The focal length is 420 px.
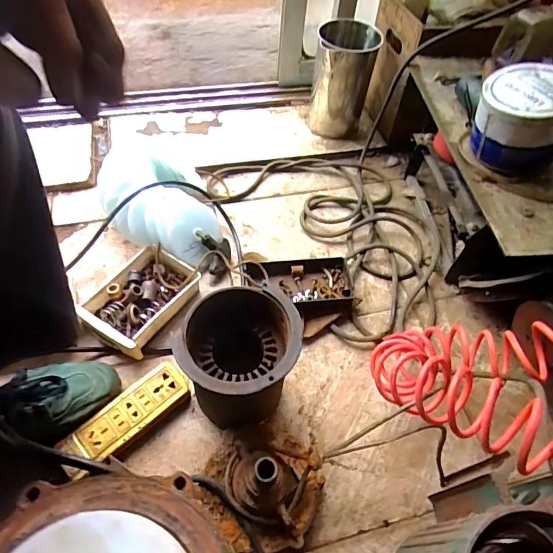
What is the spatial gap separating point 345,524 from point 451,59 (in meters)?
0.824

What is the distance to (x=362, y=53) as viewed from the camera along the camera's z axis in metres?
0.832

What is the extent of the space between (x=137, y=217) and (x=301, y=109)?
53.5 cm

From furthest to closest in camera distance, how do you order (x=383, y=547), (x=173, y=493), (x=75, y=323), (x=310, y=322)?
(x=310, y=322), (x=383, y=547), (x=75, y=323), (x=173, y=493)

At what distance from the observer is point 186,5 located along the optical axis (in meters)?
1.166

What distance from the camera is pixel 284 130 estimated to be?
994 mm

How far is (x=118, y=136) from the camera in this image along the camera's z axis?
94.6cm

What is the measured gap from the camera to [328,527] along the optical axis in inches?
21.55

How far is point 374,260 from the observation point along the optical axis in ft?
2.625

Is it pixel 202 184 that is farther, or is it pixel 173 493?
pixel 202 184

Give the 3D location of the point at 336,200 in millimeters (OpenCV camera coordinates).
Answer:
(125, -158, 882)

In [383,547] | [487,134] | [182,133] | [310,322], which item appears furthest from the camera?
[182,133]

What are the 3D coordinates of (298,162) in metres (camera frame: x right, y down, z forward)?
(0.048, -0.249, 0.929)

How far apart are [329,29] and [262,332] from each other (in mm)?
687

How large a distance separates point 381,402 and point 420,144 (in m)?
0.494

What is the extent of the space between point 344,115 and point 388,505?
807 mm

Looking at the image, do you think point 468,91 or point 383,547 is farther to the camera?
point 468,91

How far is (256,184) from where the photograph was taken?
0.893 m

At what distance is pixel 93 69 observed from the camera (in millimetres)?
187

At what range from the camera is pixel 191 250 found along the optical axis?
0.734 meters

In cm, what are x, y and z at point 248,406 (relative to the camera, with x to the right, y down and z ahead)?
(-4.1, 19.0, 62.3)

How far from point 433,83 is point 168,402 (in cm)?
70.6
